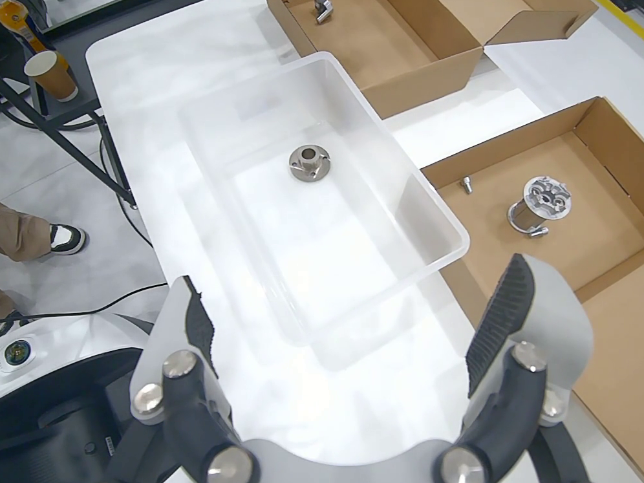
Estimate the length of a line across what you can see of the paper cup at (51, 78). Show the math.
True size ≈ 7.5 cm
Edges: (41, 87), (68, 64)
Size in pixels = √((68 - 41)² + (87 - 64)²) = 35 px
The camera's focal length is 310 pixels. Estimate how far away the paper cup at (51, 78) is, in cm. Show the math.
Depth = focal length × true size / size in pixels = 310 × 7.5 / 35 = 66.4 cm
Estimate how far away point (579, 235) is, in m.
0.41
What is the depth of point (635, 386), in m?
0.26
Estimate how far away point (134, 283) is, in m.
0.90
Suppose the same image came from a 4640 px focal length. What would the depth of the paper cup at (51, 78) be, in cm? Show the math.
Depth = focal length × true size / size in pixels = 4640 × 7.5 / 35 = 994.3 cm
